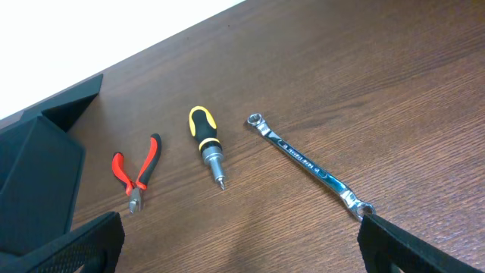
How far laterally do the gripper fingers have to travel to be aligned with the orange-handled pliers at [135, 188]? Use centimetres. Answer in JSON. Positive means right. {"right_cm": -12.4}
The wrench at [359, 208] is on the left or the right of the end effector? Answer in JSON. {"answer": "right"}
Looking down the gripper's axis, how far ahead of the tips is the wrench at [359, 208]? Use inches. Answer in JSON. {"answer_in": 3.4}
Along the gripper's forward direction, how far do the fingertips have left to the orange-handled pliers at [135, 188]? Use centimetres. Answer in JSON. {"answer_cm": 16.3}
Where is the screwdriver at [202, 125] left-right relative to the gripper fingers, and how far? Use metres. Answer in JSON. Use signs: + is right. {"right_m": -0.046}
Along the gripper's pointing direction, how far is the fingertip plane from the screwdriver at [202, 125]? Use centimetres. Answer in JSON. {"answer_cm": 19.7}
